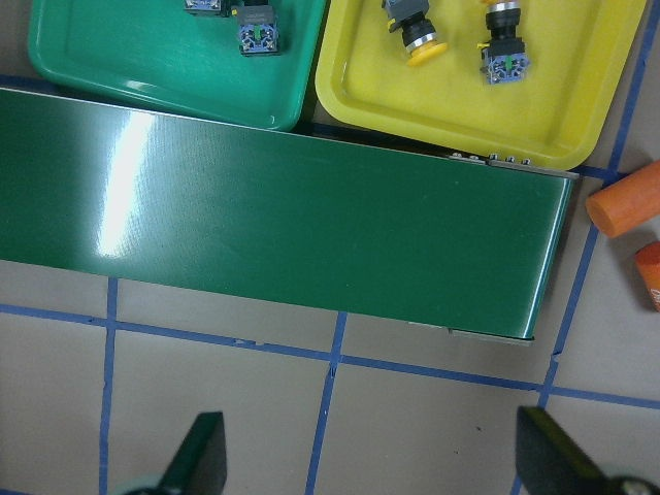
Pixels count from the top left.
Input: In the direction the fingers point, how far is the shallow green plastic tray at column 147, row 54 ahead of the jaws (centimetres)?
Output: 31.5 cm
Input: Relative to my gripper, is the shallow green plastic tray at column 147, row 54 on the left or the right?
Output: left
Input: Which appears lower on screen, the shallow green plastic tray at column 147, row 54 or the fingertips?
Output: the fingertips
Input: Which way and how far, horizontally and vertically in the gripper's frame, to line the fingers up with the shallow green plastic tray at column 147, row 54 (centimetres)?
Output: 18.6 cm left, 20.6 cm up
